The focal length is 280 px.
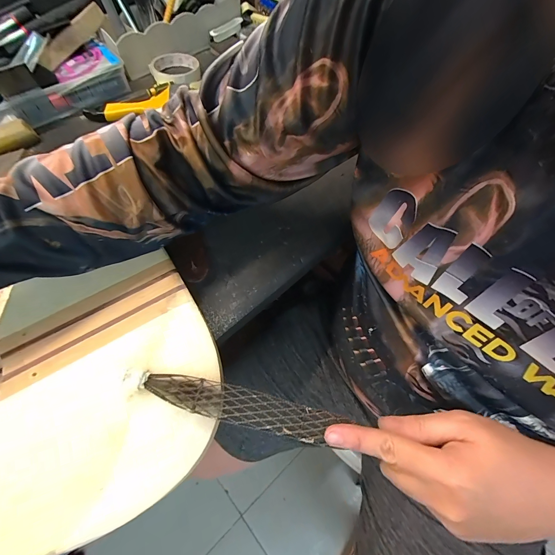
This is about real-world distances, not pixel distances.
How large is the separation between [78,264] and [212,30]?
54.8 centimetres

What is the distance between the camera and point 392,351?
0.308m

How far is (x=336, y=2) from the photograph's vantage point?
0.167 meters

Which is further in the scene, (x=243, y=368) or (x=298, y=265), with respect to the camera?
(x=243, y=368)

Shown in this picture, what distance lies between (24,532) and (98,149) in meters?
0.284

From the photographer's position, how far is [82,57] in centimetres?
45.3

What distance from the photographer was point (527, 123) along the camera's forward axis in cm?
15.0

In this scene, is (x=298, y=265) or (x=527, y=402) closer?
(x=527, y=402)

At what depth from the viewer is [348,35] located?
0.559ft

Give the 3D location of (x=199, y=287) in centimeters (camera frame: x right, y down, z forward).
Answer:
(-9.0, 1.1, 31.9)

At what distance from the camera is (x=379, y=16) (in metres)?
0.159

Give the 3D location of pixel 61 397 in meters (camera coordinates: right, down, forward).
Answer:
(-0.184, 0.103, 0.236)

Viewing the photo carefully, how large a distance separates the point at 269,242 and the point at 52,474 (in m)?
0.291

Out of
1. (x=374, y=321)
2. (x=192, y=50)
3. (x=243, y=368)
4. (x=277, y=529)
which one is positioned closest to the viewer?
(x=374, y=321)

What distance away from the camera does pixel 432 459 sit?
21.0 centimetres

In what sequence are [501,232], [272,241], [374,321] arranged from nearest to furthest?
[501,232]
[374,321]
[272,241]

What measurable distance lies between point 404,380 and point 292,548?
81.0cm

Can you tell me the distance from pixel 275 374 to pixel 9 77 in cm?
56.2

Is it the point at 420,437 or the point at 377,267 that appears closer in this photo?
the point at 420,437

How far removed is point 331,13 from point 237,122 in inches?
3.55

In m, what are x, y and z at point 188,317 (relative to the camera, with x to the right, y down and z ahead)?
(-0.088, 0.040, 0.274)

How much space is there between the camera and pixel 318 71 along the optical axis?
18.7 cm

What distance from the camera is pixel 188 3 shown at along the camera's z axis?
1.636 feet
